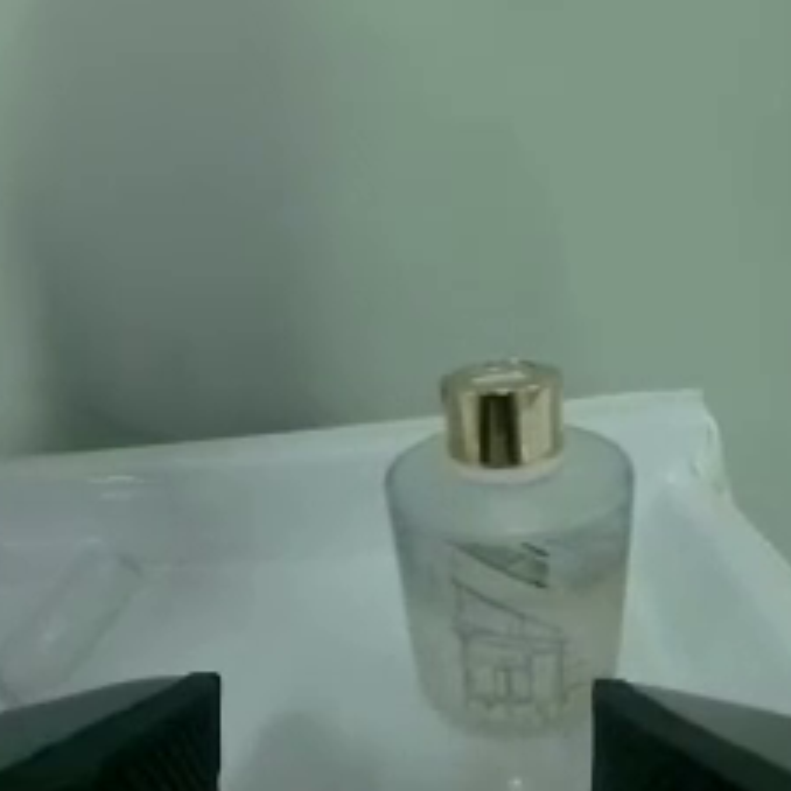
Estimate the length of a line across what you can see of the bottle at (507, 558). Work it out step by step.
Physical size ≈ 6.1 cm
Edges: (400, 558), (628, 558)
Size in the image = 628 - 400 = 228 px
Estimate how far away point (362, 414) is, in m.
0.37
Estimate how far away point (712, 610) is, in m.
0.16
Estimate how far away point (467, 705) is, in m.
0.14
